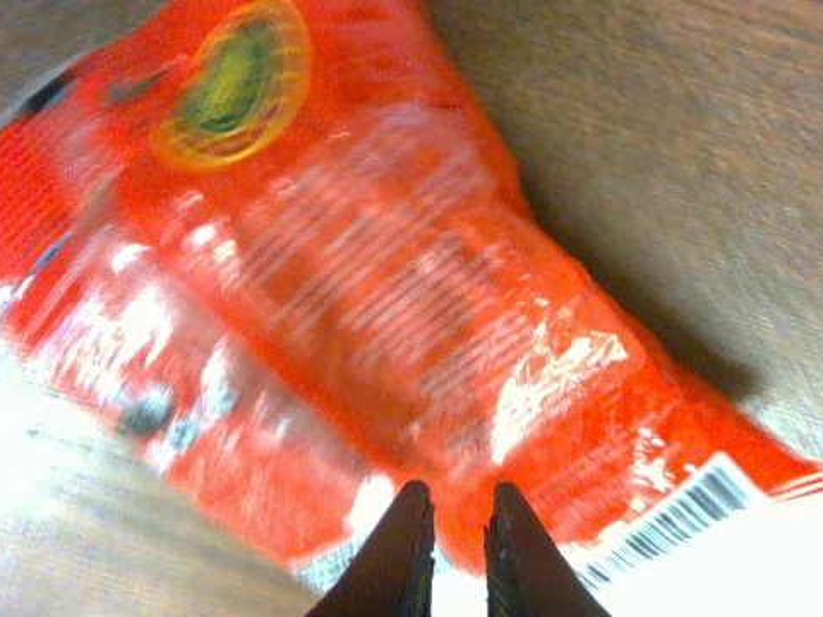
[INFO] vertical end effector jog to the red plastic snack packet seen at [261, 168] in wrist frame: 5 cm up
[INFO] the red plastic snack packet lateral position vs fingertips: 3 cm to the left
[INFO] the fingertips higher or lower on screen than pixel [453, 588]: higher
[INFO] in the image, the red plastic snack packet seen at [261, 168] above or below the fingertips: above
